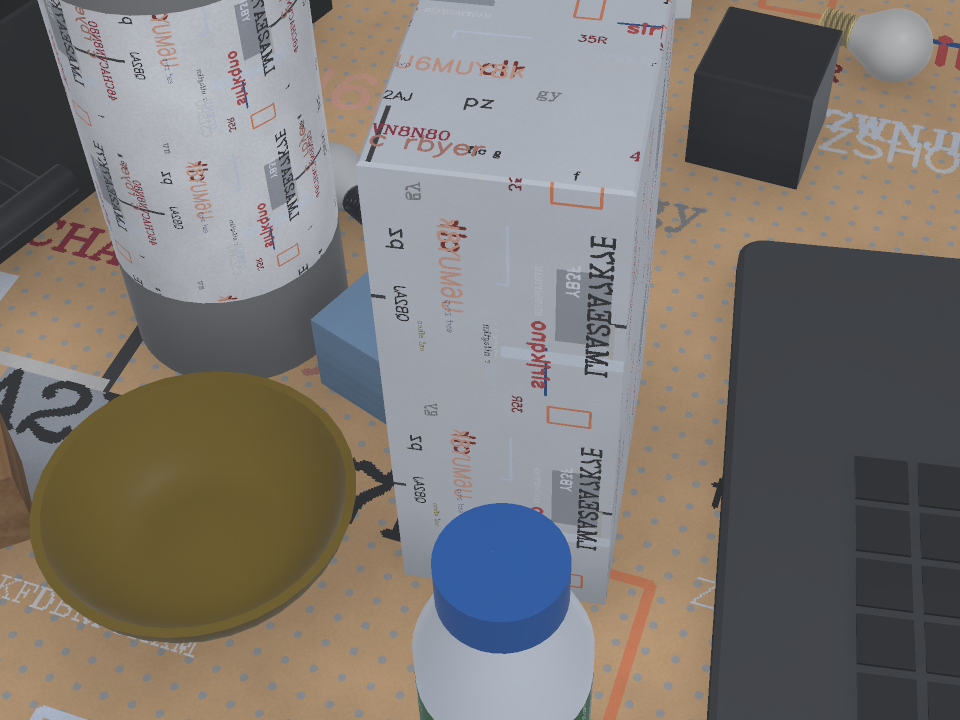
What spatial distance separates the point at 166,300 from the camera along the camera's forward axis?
0.460m

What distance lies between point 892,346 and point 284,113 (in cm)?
21.4

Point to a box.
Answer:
(516, 260)

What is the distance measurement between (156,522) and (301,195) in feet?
0.367

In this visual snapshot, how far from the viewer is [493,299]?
1.092 feet

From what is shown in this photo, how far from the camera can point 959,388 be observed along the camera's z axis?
0.461m

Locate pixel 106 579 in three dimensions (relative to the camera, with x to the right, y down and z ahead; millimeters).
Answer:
(-112, 66, 425)

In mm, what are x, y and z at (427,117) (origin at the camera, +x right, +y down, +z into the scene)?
(-12, -54, 318)

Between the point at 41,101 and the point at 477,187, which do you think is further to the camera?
the point at 41,101

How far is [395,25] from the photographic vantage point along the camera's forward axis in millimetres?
618

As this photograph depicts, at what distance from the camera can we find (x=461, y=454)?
0.381 metres

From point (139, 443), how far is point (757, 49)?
0.874ft

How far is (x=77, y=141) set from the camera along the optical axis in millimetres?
517

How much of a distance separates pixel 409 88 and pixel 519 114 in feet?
0.088

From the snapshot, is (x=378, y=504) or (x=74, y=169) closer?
(x=378, y=504)

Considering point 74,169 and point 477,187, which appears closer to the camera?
point 477,187

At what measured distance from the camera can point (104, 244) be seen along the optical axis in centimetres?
53.3

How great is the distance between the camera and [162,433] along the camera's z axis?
45.2cm

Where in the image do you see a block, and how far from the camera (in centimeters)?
[761,96], 51.7 centimeters
